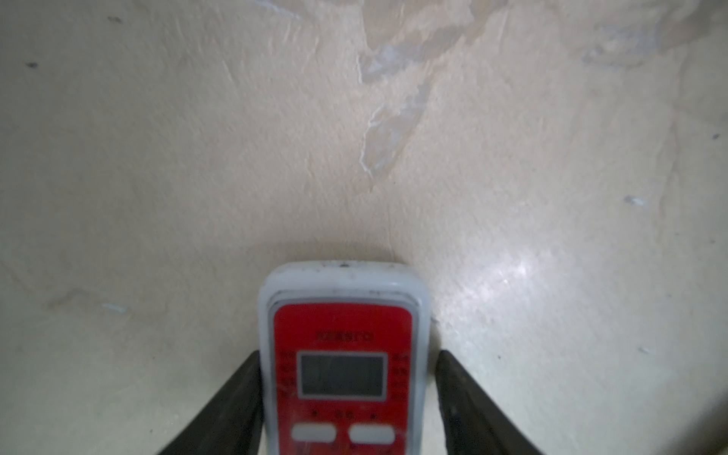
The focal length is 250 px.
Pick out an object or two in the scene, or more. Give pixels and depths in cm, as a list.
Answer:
- red remote [342,393]: 7.9 cm

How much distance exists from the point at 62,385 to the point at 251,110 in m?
0.128

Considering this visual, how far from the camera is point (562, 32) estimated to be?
0.257 feet

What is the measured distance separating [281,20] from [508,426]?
122 mm

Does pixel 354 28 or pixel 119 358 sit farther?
pixel 119 358

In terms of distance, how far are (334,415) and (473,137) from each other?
95mm

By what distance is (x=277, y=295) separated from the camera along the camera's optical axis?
7.5 centimetres

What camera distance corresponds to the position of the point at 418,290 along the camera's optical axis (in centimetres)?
7.6

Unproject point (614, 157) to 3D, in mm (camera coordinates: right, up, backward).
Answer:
(87, 19, -84)

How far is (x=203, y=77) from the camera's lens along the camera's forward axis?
8.3 cm

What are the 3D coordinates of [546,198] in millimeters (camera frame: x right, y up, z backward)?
(67, 7, -86)

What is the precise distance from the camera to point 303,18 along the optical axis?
3.13 inches

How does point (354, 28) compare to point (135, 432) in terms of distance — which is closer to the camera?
point (354, 28)

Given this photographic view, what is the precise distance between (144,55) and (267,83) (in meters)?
0.041

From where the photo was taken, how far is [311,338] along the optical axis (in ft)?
0.252

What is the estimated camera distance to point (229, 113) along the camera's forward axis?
0.085m

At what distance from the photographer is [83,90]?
0.085m
